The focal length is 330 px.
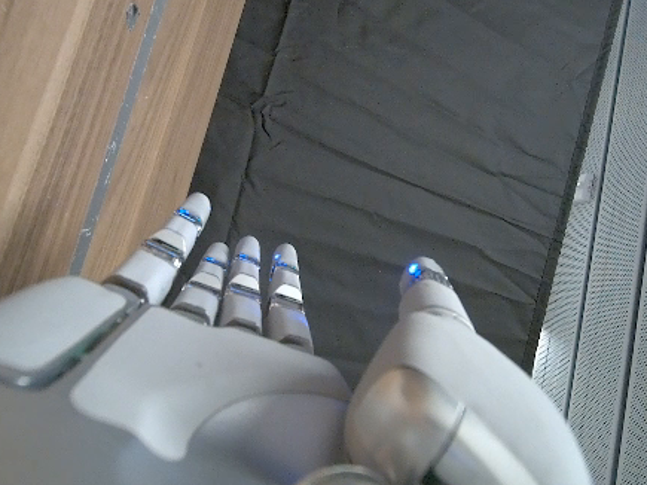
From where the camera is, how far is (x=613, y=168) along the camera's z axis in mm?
1490

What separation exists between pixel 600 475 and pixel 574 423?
6.60 inches

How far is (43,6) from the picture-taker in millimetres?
149

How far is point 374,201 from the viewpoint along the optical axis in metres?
0.709

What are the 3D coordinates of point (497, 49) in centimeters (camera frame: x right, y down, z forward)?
(41.0, -42.2, 81.5)

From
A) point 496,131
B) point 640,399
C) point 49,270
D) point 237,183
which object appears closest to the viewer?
point 49,270

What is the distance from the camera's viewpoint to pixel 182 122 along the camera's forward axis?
388 millimetres

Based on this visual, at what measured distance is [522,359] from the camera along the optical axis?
82.0cm

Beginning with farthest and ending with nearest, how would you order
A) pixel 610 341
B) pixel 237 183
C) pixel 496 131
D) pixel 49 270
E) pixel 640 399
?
pixel 610 341 → pixel 640 399 → pixel 496 131 → pixel 237 183 → pixel 49 270

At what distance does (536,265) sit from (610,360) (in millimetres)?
832

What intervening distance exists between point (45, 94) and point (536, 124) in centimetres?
95.6

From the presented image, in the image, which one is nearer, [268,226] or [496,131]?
[268,226]

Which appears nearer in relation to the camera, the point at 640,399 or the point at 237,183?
the point at 237,183

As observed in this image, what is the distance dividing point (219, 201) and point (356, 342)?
0.381 metres

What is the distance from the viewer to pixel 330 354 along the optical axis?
0.671 metres

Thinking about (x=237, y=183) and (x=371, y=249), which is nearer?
(x=237, y=183)

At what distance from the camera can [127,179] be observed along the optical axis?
283mm

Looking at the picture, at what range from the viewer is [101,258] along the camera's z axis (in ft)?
0.898

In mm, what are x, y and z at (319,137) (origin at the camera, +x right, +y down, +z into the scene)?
(-11, -196, 671)

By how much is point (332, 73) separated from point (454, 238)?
427 mm

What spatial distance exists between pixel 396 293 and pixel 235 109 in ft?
1.559

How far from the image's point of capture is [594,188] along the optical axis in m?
1.558

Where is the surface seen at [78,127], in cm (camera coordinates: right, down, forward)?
(-15.3, -6.6, 19.6)
